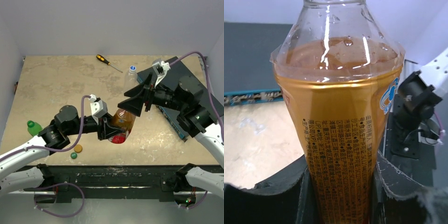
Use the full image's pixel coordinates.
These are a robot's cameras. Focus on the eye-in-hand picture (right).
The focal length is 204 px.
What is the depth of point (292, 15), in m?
0.671
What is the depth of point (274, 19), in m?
0.692
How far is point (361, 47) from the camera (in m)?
0.077
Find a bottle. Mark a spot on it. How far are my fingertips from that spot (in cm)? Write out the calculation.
Where the fingertips would meet: pixel (347, 145), depth ~ 14.8 cm
Bottle: pixel (339, 115), depth ~ 7.8 cm
Forward = object depth - fingertip depth = 7.8 - 14.8 = -7.0 cm
Right of the fingertips ~ 0.0 cm
Down from the fingertips ~ -2.3 cm
Total distance = sqrt(forward**2 + right**2 + down**2) = sqrt((-7.0)**2 + 0.0**2 + (-2.3)**2) = 7.4 cm
